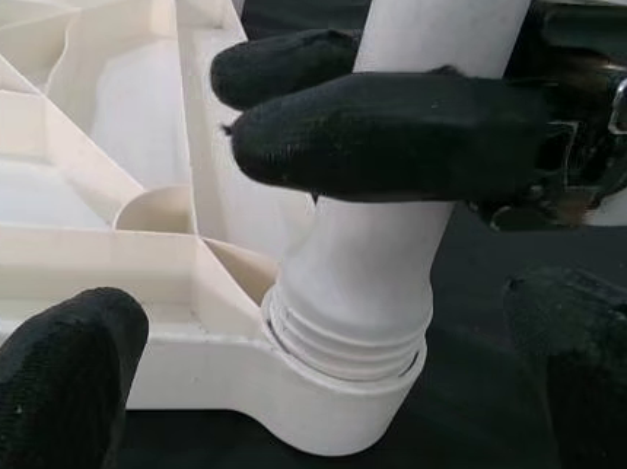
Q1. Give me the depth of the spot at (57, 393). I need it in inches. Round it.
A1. Somewhere near 3 in.

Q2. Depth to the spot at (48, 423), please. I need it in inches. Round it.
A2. I'd estimate 3 in.

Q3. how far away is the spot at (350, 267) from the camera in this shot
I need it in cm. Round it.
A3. I'd estimate 17 cm.

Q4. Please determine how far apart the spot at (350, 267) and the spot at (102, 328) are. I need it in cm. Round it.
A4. Somewhere around 9 cm.

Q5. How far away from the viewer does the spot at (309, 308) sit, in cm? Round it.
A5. 18 cm or so.

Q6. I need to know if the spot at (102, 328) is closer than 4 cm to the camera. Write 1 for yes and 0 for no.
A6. 0

